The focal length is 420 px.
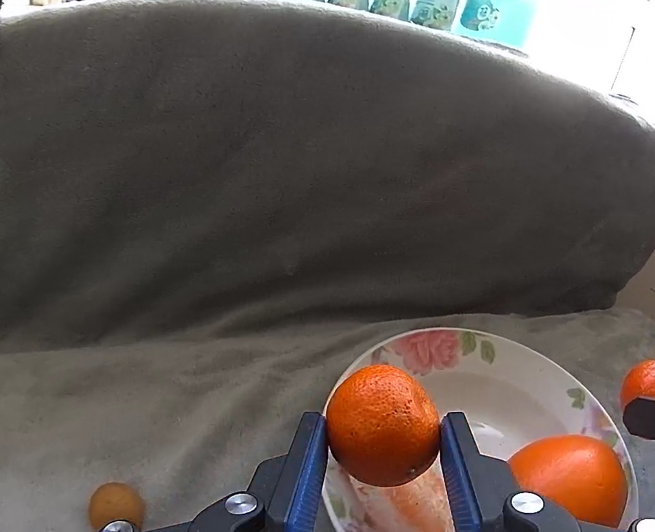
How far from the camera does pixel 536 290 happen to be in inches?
13.51

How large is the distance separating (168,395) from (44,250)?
4.78 inches

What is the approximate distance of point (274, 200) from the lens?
245mm

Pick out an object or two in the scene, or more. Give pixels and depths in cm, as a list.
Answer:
- small mandarin [383, 426]: 10.4 cm
- floral plate [536, 372]: 23.5 cm

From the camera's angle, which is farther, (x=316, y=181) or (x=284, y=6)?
(x=316, y=181)

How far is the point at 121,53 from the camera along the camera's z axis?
6.87 inches

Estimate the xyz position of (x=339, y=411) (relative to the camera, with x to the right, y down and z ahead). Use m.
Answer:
(0.003, 0.040, 0.111)

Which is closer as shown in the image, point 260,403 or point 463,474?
point 463,474

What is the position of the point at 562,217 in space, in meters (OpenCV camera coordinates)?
(0.189, -0.044, 0.302)

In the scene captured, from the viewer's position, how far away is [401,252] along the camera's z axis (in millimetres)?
288

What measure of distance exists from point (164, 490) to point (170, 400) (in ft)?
0.178

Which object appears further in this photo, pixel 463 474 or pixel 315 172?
pixel 315 172

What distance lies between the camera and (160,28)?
173 mm

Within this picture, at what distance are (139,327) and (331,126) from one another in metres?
0.178

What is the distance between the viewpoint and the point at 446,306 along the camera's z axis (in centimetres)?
32.0

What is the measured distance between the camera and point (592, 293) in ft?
1.205

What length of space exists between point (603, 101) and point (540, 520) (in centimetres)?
31.2

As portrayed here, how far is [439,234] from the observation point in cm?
28.7
